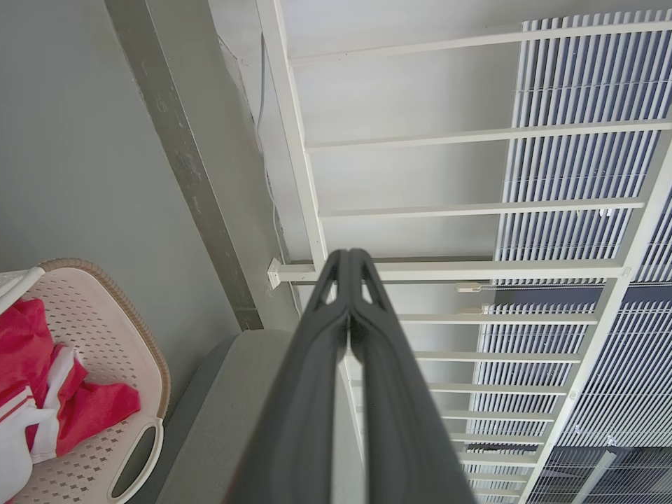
Less than 50 inches between the lens and point (x=250, y=57)?
Yes.

Compare point (x=468, y=236) with the laundry basket at (x=92, y=308): which one is closer to the camera?
The laundry basket at (x=92, y=308).

Please estimate how far point (x=379, y=169) lies from the laundry basket at (x=92, y=308).
Approximately 32.7 inches.

In terms of distance from the camera, does point (x=85, y=73) exceed point (x=236, y=162)?
No.

From the camera's point of view, is point (x=379, y=169) more than 93 inches away?
No.

Of point (x=208, y=412) and point (x=5, y=167), which is a longer way from the camera?
Point (x=208, y=412).

